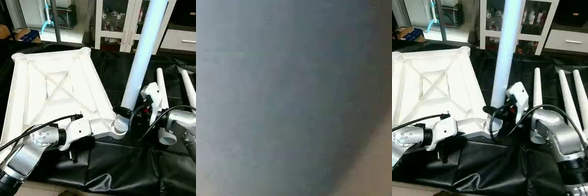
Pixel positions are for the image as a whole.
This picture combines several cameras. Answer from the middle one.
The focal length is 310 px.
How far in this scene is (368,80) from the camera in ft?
0.154

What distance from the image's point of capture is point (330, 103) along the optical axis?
0.047 metres

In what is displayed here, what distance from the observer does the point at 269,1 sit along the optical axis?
41mm

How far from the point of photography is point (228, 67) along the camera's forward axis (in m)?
0.045

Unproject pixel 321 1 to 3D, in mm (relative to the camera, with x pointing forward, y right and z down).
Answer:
(41, 3, -12)

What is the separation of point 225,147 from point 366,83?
24 millimetres

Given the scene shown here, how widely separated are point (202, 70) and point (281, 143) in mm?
17

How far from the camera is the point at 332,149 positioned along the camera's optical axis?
51 millimetres

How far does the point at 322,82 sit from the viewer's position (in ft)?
0.149

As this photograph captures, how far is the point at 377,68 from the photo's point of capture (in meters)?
0.046

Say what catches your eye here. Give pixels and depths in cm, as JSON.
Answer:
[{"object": "leg", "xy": [307, 119], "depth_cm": 4.8}]

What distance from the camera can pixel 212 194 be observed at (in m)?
0.057

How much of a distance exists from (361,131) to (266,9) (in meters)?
0.024

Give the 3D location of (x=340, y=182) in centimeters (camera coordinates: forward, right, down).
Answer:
(5.4, 0.8, 1.5)
